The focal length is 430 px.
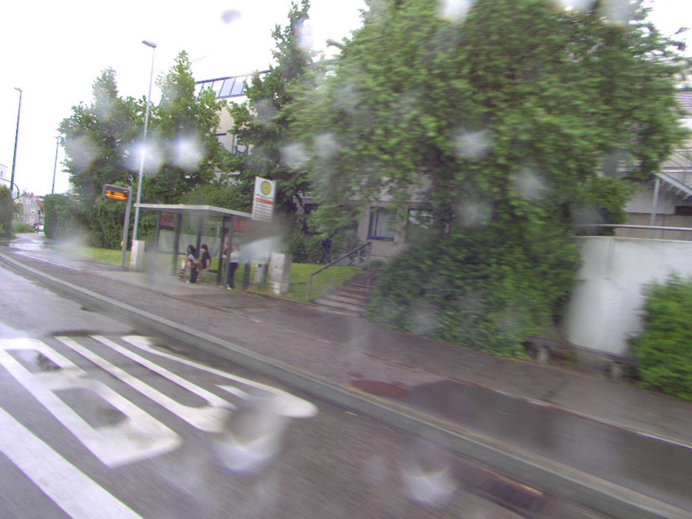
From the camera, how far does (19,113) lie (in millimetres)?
39990

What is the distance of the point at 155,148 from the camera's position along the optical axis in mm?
27269

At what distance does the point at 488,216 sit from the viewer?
8563 mm

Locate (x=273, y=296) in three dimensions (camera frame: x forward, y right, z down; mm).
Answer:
(12978, -2178, 1061)

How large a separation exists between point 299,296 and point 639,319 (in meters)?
8.61

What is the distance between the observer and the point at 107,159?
1279 inches

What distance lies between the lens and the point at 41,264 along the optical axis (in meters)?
14.8

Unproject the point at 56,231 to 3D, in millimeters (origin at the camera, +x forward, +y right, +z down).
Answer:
(38094, -24721, -2262)

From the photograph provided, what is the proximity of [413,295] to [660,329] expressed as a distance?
4788 mm

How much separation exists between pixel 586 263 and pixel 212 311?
8.26 m

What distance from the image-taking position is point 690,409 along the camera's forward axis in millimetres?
6191

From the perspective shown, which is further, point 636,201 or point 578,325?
point 636,201

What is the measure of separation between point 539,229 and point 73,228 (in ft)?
119

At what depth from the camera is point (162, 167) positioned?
26.7 meters

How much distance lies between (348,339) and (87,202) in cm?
3088

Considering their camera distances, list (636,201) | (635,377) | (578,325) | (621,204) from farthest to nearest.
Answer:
(636,201), (621,204), (578,325), (635,377)

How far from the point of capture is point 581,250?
28.7 ft

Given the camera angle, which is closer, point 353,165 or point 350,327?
point 353,165

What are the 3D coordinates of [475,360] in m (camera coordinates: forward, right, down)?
(8.67, 2.70, 2.02)

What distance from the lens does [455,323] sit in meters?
9.15

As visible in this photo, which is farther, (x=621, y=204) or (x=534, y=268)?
(x=621, y=204)

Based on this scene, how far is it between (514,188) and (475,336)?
9.91ft

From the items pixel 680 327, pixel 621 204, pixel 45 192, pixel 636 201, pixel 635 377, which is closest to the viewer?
pixel 680 327
